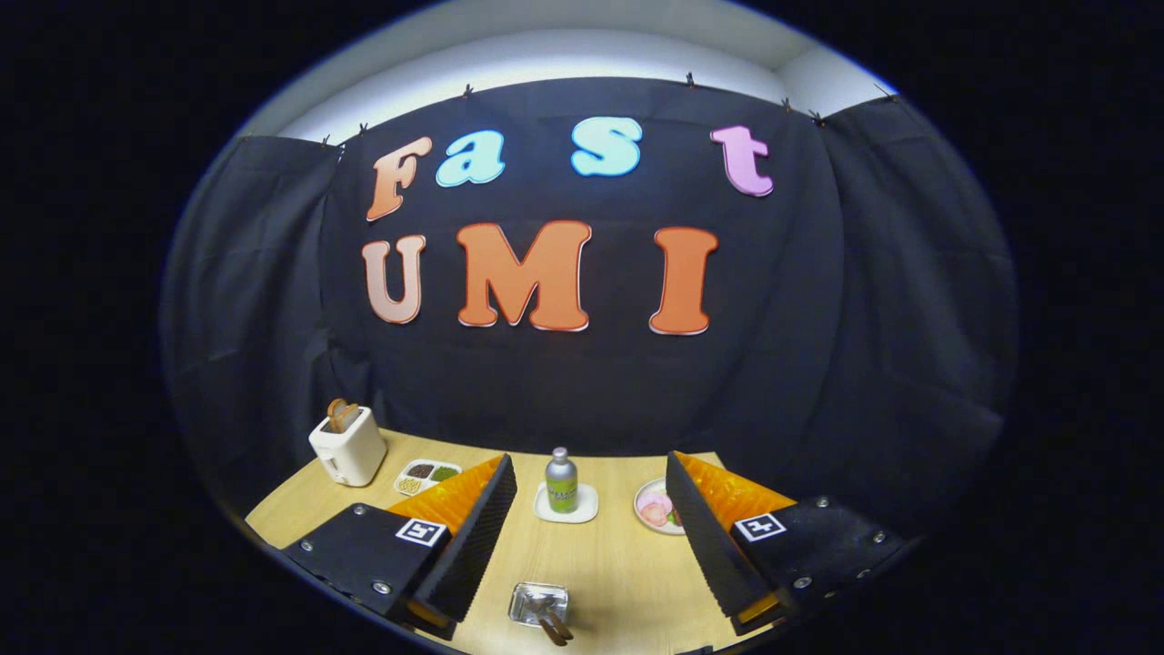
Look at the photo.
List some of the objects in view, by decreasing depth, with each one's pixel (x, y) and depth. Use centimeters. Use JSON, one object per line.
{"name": "orange letter", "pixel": [374, 254], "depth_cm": 71.0}
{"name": "orange letter", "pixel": [551, 264], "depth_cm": 68.5}
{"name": "orange letter", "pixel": [687, 250], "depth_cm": 66.2}
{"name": "orange letter", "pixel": [399, 166], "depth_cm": 62.5}
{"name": "blue letter", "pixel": [475, 157], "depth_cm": 61.3}
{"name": "blue letter", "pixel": [609, 147], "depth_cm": 59.3}
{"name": "purple letter", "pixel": [739, 148], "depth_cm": 56.8}
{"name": "white divided tray", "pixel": [407, 485], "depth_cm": 50.0}
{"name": "green spray bottle", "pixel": [561, 473], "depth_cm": 46.9}

